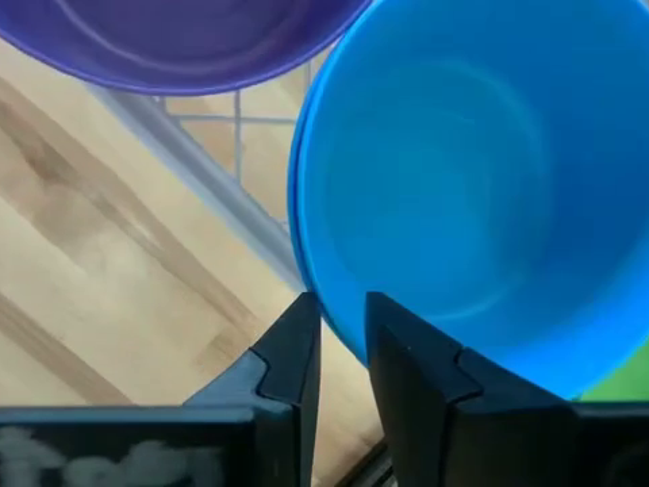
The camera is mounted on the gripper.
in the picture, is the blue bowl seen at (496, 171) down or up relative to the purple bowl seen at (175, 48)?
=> Down
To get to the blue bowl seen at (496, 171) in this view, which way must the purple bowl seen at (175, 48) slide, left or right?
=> Right
